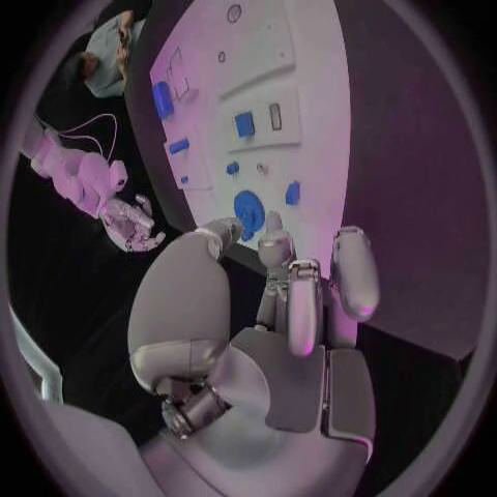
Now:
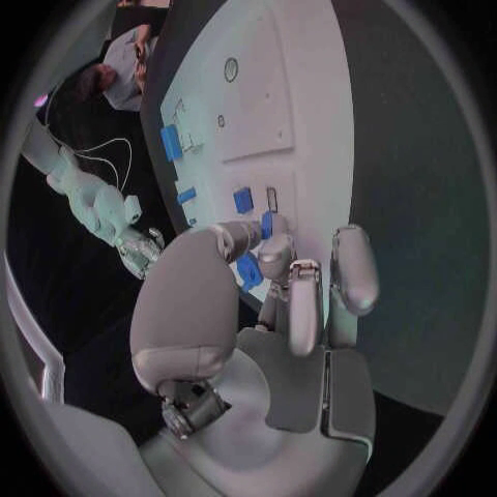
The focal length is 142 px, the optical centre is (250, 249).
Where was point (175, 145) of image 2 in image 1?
[166, 100]
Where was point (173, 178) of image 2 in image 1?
[161, 141]
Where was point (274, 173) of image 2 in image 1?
[277, 91]
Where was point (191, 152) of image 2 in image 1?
[184, 101]
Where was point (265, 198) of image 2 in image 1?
[268, 118]
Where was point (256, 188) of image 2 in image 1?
[258, 111]
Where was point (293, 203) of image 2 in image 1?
[297, 115]
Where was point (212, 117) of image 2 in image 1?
[211, 57]
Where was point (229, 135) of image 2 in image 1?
[229, 67]
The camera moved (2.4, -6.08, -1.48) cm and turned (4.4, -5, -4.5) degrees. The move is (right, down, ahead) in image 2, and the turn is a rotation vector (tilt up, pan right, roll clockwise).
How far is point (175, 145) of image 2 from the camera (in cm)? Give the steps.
Same point in image 1: (166, 100)
Lens distortion: too large to triangulate
Depth ≈ 22.9 cm
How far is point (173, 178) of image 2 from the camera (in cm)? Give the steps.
Same point in image 1: (161, 141)
Lens distortion: too large to triangulate
Depth ≈ 34.9 cm
